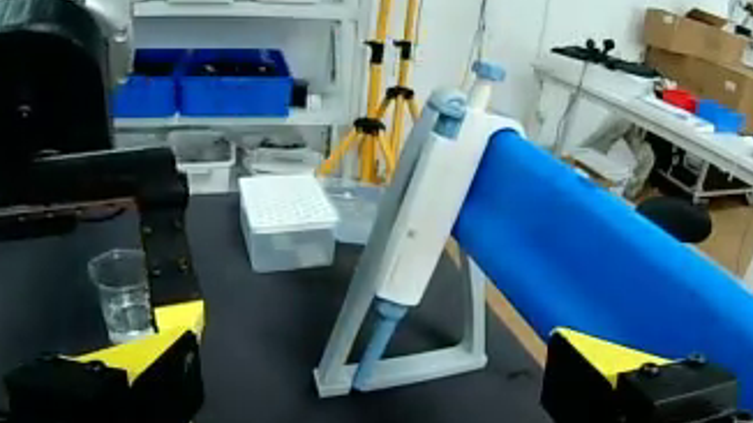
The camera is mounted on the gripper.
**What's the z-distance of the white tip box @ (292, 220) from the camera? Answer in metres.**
0.553 m

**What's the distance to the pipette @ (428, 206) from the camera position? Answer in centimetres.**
26.1 cm

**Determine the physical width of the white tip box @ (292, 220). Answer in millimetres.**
113 mm

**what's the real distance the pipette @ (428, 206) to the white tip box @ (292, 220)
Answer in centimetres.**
32.1 cm

